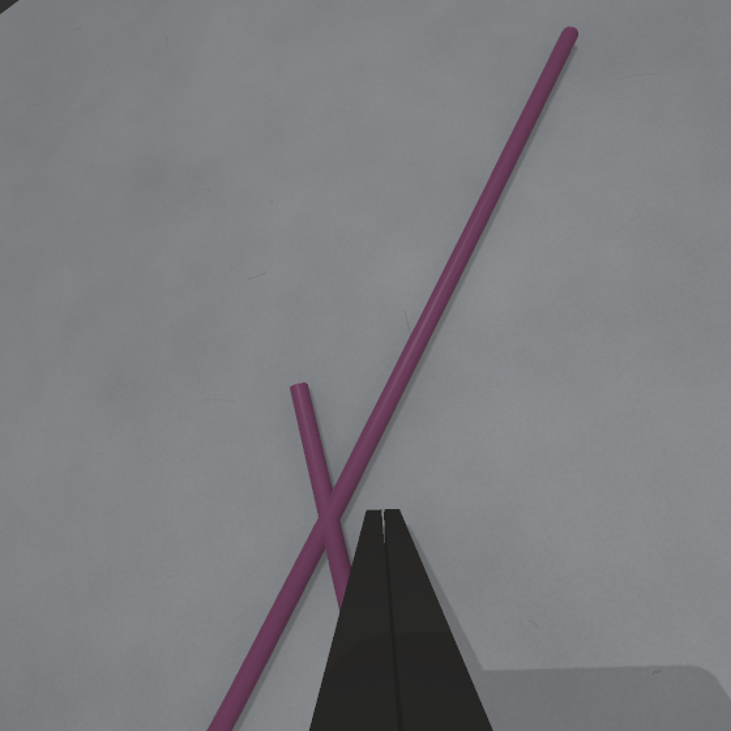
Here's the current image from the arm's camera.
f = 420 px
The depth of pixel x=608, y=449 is 99 millimeters.
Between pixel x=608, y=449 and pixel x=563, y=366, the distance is 22 millimeters.
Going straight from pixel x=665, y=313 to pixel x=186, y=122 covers 166 millimeters.
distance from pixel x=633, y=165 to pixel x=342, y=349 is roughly 95 millimeters
